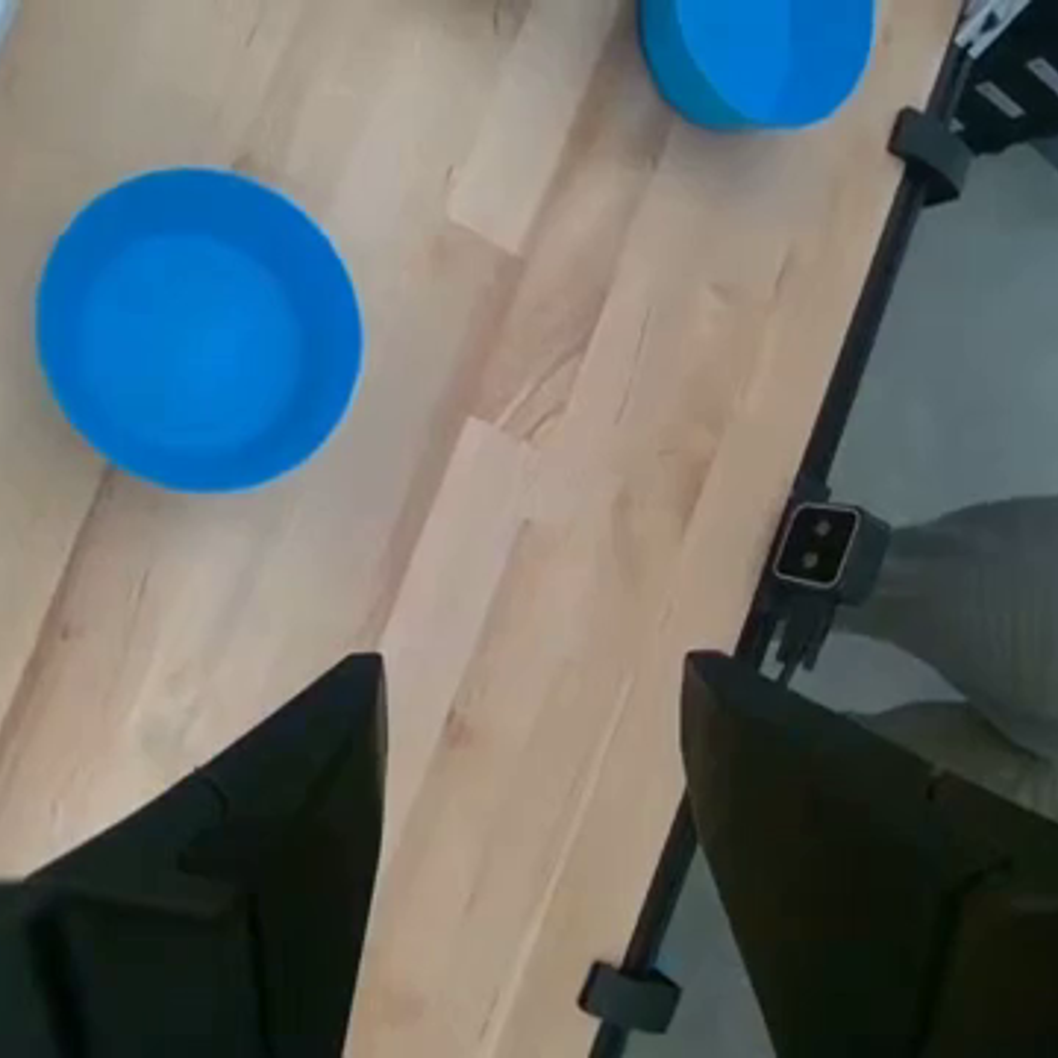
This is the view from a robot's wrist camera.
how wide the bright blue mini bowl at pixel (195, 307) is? 5 inches
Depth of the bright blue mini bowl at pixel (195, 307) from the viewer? 16 inches
